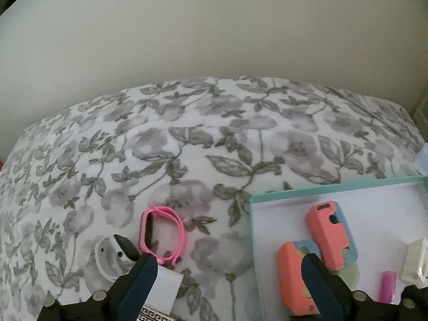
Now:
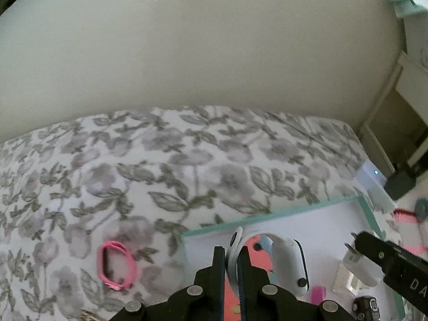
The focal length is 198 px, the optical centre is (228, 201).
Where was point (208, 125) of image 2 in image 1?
[268, 94]
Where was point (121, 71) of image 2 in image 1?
[169, 41]
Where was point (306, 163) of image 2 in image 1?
[371, 139]
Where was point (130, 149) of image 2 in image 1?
[182, 114]
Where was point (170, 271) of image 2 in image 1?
[229, 245]
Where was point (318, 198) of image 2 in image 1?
[385, 176]
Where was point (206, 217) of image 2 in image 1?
[274, 184]
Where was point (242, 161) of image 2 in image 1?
[308, 130]
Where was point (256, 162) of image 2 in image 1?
[322, 132]
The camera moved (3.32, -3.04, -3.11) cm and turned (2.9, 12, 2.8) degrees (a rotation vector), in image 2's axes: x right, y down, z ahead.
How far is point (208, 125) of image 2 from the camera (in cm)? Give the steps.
In image 1: (268, 94)
Lens distortion: too large to triangulate
Estimated depth ≈ 35.6 cm
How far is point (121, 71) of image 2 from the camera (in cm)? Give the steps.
In image 1: (169, 41)
Lens distortion: too large to triangulate
Estimated depth ≈ 31.4 cm
